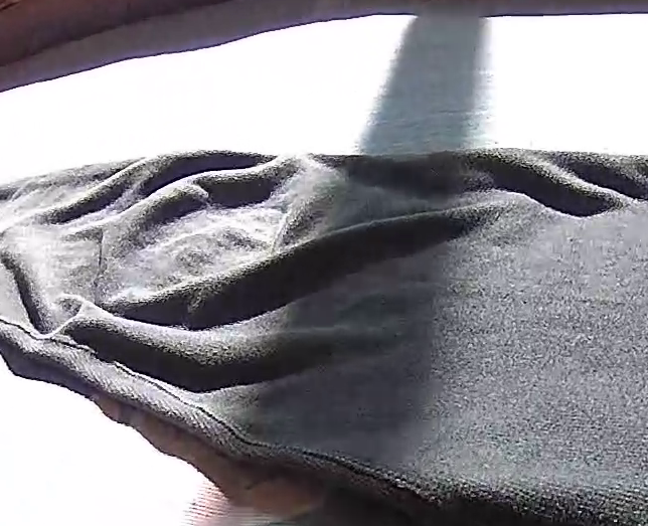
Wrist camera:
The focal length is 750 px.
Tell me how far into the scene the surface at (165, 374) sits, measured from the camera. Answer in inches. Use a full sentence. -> In camera coordinates, the surface at (165, 374) has a depth of 10.1 inches.
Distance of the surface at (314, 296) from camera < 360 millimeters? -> yes
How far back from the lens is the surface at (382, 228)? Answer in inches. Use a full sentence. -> From where the picture was taken, the surface at (382, 228) is about 11.3 inches away.
